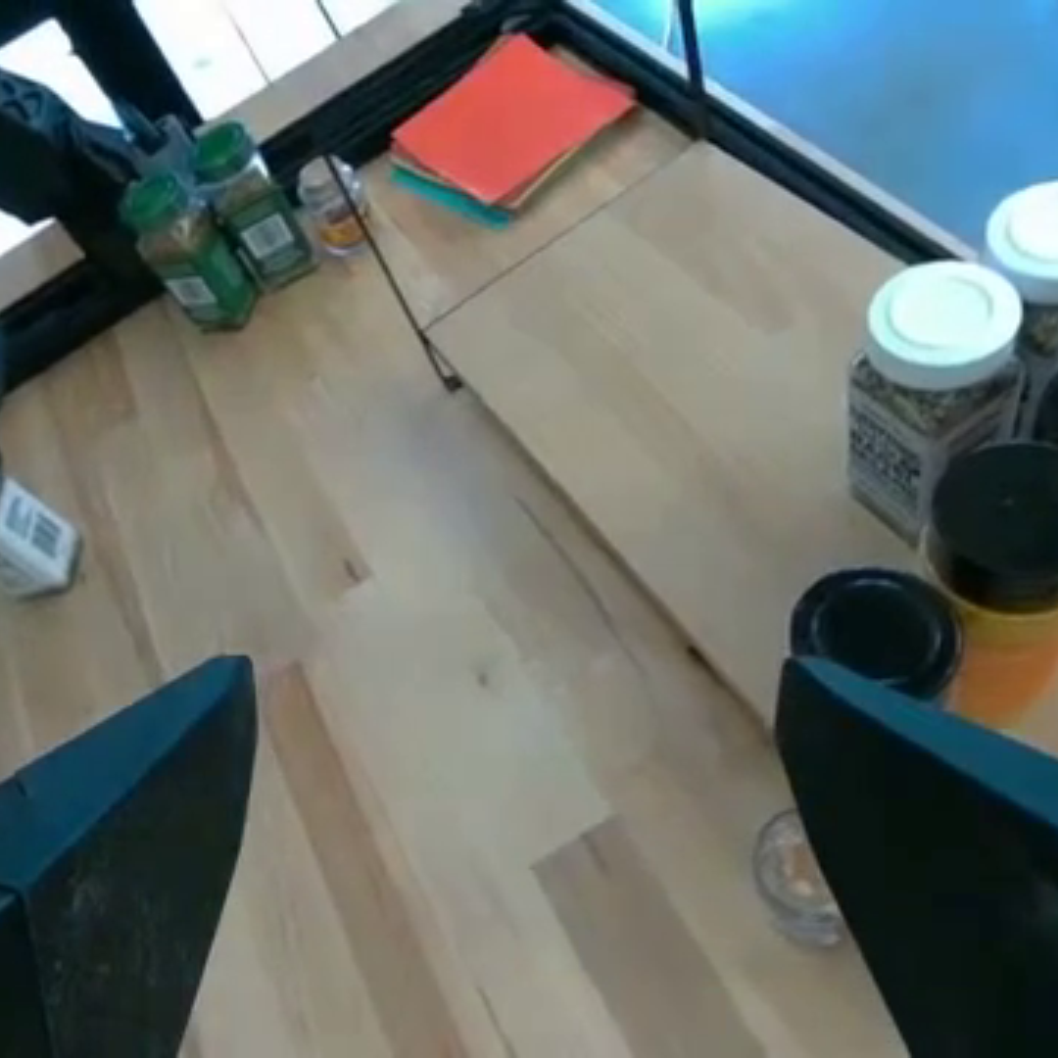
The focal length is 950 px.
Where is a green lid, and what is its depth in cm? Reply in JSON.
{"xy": [221, 151], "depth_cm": 61.1}
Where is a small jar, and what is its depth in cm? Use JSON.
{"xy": [933, 386], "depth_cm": 30.2}
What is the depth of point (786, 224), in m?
0.488
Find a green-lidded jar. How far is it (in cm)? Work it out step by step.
Pixel: (183, 245)
Edges: (144, 177), (231, 327)
Apparent span = sqrt((231 - 144)^2 + (327 - 177)^2) = 173 px
Real span ≈ 11.0 cm
Depth = focal length * real span / apparent span = 950 * 11.0 / 173 = 60.4 cm
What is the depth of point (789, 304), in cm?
46.1
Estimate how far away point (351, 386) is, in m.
0.602
